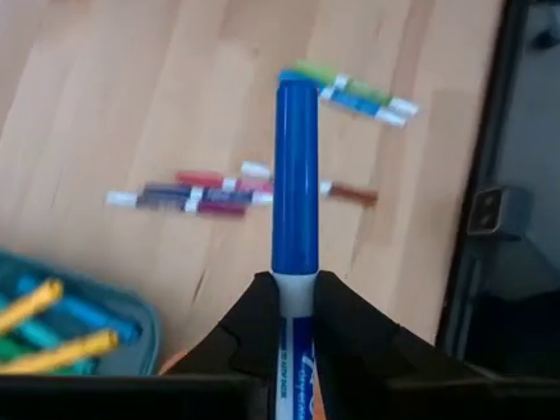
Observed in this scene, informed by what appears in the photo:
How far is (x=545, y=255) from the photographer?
1.429ft

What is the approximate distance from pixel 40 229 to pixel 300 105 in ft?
1.248

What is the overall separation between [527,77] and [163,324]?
456mm

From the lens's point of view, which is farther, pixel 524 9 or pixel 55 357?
pixel 524 9

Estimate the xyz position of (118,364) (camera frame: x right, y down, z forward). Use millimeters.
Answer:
(-153, 146, 375)

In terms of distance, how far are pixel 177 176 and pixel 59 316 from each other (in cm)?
17.6

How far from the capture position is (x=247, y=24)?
44.4cm

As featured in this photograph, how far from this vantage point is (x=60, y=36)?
0.426 meters

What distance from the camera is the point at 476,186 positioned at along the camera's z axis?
436 mm

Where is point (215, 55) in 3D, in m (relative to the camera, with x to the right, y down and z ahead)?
(-0.068, -0.162, 0.435)

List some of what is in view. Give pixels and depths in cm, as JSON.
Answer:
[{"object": "blue marker", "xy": [295, 178], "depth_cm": 9.9}]

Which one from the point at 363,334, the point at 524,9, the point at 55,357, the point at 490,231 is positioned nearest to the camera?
the point at 363,334

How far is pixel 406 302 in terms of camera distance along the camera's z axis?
1.395 ft

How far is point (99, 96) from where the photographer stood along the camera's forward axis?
1.373 ft

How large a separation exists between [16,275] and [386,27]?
17.76 inches

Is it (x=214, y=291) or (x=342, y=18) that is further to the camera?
(x=342, y=18)

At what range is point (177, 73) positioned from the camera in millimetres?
429

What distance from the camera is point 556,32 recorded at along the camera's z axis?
0.479 m
